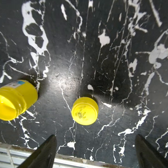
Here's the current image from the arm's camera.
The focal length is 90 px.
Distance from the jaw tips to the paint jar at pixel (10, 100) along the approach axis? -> approx. 0.012 metres
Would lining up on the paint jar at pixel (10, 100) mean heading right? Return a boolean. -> false
